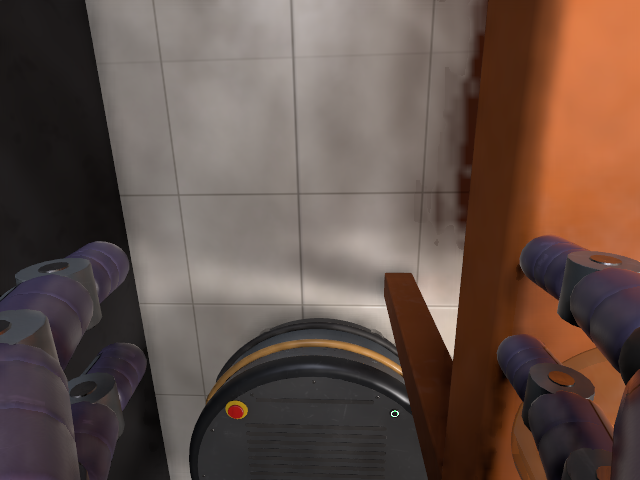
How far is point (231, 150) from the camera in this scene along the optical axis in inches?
35.17

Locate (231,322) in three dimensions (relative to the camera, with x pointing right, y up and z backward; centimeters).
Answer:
(-24.3, -22.7, -103.1)

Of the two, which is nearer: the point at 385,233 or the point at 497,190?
the point at 497,190

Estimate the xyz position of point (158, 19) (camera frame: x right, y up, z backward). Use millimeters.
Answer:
(-353, 482, -819)

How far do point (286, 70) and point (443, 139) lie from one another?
387mm

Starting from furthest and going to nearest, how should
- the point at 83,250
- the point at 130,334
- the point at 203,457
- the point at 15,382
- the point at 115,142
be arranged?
1. the point at 130,334
2. the point at 115,142
3. the point at 203,457
4. the point at 83,250
5. the point at 15,382

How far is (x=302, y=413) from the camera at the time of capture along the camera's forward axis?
787mm

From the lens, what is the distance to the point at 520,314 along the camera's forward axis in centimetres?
16.6

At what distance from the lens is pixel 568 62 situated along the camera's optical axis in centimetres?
13.5

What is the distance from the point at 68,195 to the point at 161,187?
8.17 inches

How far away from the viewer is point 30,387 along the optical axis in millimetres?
63

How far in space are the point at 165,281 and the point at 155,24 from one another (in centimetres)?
61.4

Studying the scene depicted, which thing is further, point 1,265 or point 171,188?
point 171,188

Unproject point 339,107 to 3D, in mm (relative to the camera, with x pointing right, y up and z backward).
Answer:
(44, 301, -851)

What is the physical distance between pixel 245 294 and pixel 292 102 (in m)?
0.501

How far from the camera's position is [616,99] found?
138 mm

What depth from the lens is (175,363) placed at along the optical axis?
1081 mm

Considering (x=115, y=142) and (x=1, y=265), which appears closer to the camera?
(x=1, y=265)

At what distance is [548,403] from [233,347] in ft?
3.338

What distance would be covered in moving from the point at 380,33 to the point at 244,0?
29.8 centimetres

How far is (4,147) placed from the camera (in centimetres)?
62.1

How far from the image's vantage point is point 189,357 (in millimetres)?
1072

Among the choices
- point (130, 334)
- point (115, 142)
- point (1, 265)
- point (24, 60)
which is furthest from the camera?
point (130, 334)
